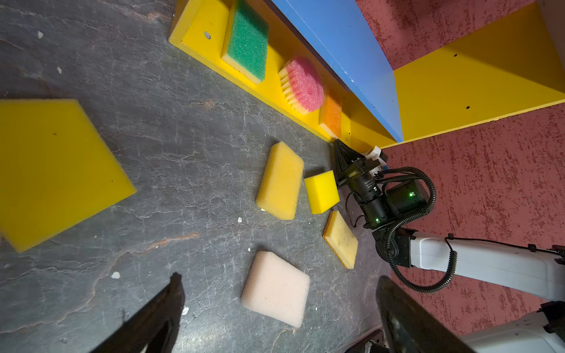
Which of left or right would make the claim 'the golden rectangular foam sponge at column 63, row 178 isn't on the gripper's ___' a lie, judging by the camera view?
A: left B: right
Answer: A
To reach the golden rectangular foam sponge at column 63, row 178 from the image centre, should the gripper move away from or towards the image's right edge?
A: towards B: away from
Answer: B
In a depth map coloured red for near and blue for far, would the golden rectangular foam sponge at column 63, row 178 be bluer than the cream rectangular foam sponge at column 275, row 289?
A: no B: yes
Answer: A
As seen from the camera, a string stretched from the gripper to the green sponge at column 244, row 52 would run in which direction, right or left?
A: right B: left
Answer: B
